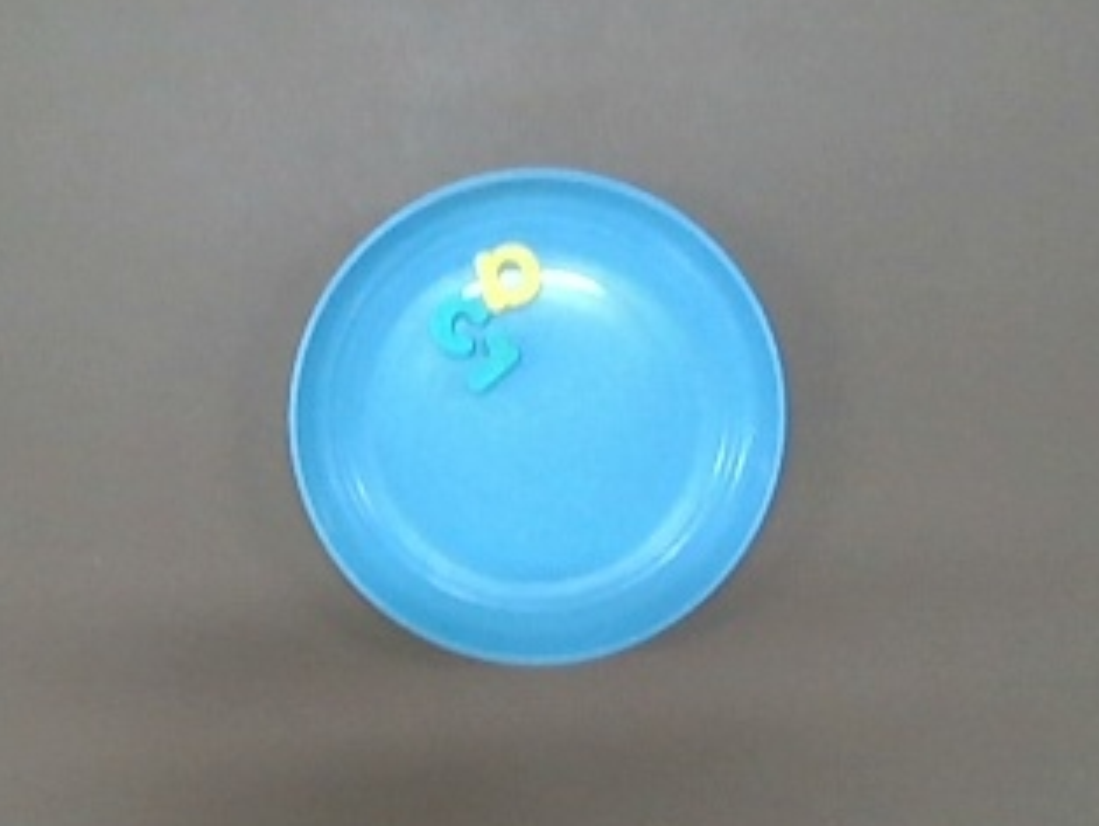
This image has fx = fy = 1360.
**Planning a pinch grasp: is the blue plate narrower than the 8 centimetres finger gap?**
no

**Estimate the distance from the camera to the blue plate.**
55.8 centimetres or so.

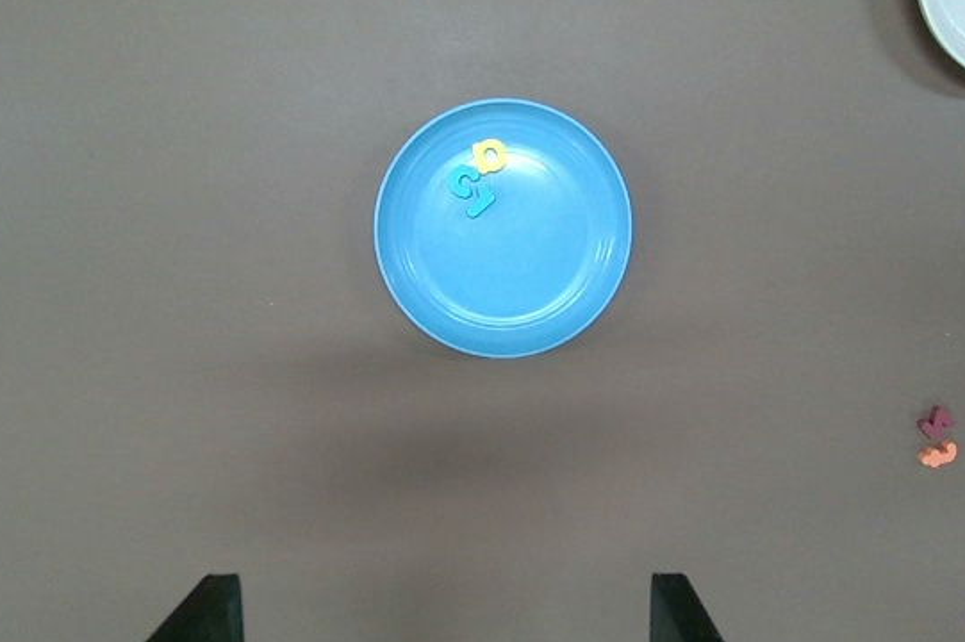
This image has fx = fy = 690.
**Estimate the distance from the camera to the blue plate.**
54.9 centimetres or so.

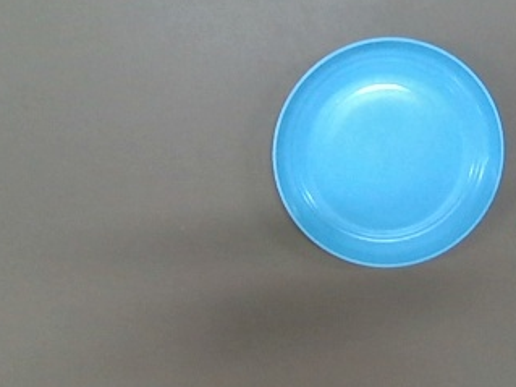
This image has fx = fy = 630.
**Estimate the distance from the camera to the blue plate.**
55.1 centimetres or so.

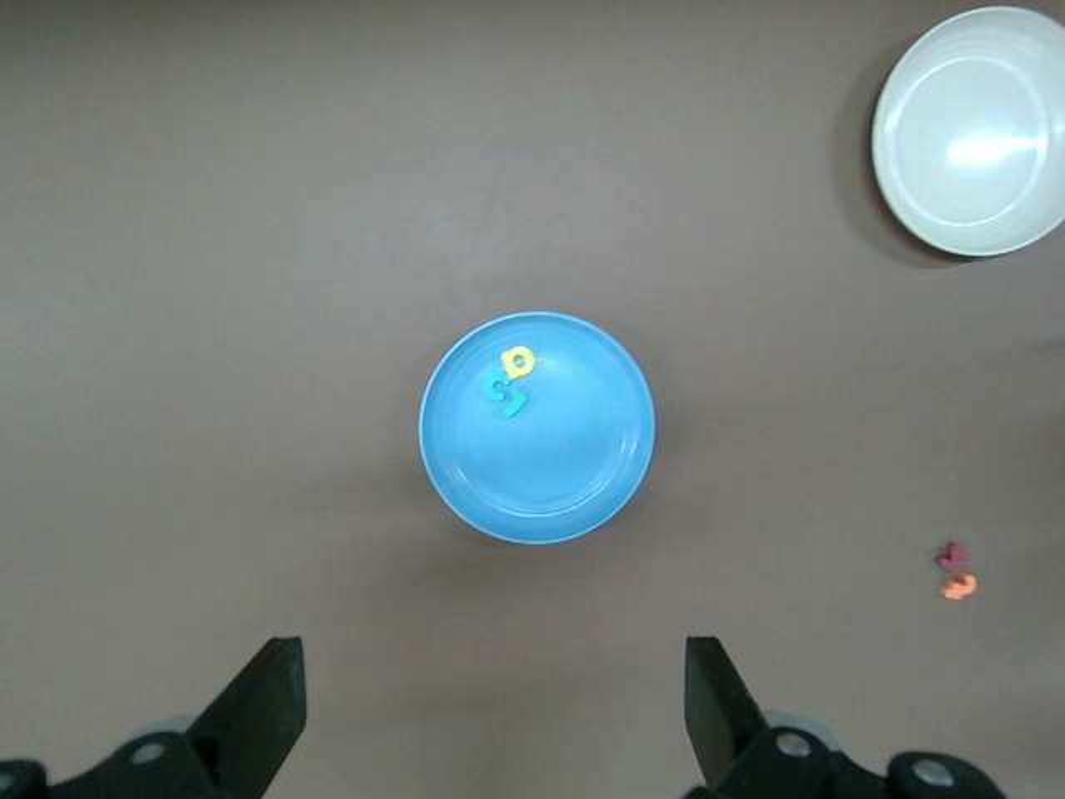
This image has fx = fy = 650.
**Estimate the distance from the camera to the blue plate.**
56.0 centimetres or so.

